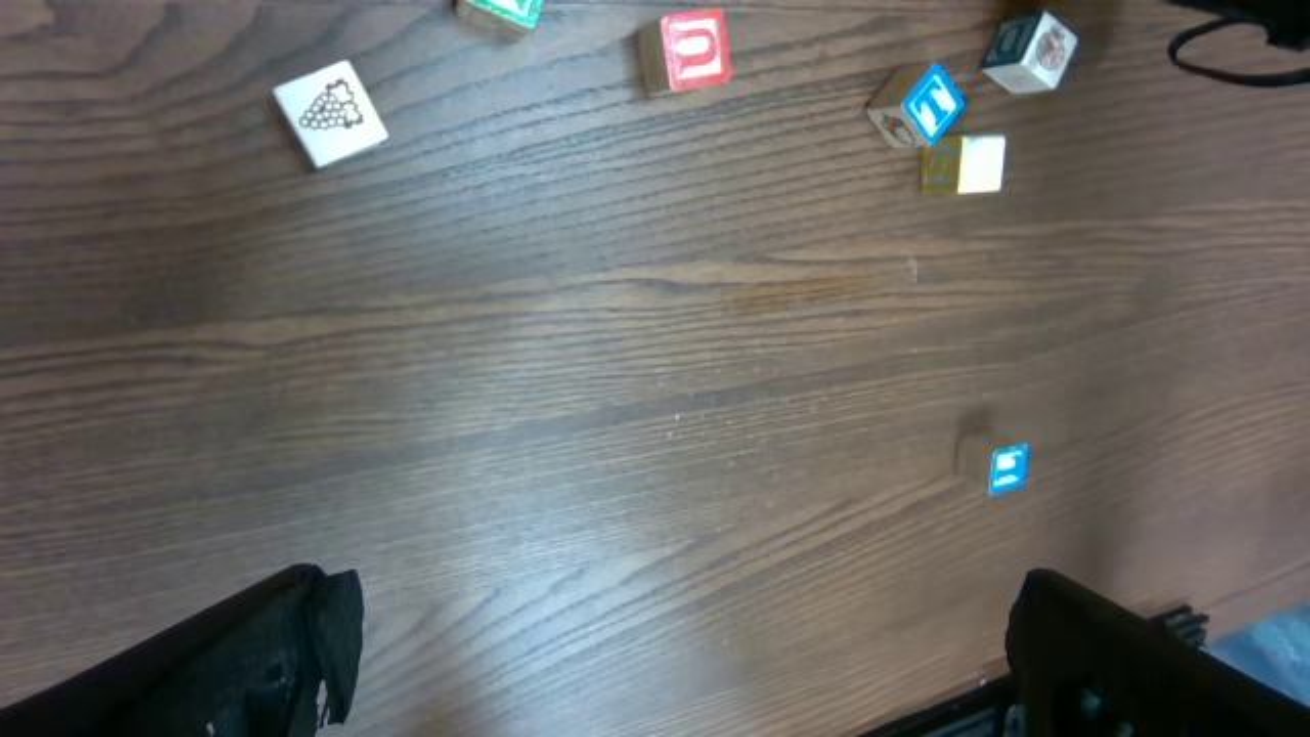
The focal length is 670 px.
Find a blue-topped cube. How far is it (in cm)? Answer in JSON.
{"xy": [915, 105], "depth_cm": 33.8}
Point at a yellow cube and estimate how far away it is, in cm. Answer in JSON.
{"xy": [967, 156], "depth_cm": 35.7}
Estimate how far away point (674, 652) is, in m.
0.415
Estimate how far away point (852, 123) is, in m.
0.362
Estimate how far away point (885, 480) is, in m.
0.439
